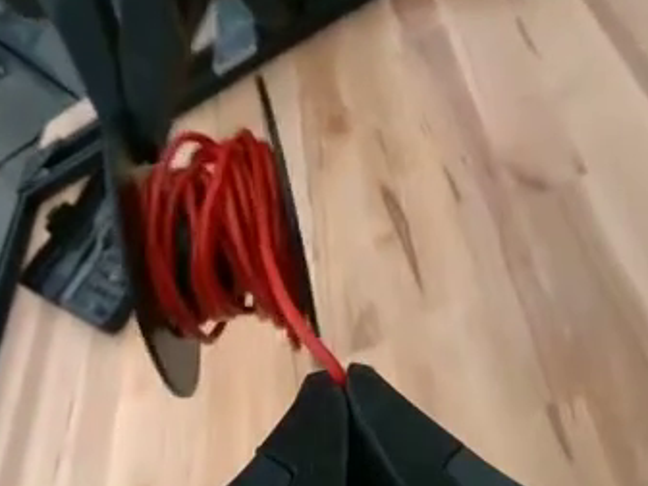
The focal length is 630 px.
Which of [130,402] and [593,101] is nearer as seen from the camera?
[593,101]

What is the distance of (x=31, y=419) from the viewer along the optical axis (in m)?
0.517

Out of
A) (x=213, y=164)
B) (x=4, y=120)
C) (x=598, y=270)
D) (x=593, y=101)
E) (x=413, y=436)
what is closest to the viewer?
(x=413, y=436)

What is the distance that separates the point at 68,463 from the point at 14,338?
20.5 centimetres

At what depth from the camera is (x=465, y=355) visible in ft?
1.128

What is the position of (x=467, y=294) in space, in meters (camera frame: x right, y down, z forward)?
(0.083, 0.030, 0.366)

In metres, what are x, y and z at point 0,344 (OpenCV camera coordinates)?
(-0.333, 0.104, 0.618)

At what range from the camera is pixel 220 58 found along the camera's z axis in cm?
66.1

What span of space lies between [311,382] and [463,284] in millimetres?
288

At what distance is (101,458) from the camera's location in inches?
17.52

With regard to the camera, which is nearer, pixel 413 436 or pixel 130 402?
pixel 413 436

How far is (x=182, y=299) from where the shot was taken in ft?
0.435

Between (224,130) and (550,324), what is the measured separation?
39.0 cm

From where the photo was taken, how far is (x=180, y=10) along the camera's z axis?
156mm

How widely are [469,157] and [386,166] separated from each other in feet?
0.208

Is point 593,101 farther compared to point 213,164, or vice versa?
point 593,101

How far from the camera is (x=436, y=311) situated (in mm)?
371

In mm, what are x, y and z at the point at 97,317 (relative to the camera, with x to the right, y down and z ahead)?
(-194, 63, 520)

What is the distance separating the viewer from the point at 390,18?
1.894 feet

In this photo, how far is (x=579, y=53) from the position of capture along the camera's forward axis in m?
0.431

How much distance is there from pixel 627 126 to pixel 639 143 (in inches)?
0.63

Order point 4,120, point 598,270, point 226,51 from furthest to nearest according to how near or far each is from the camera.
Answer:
point 4,120 → point 226,51 → point 598,270
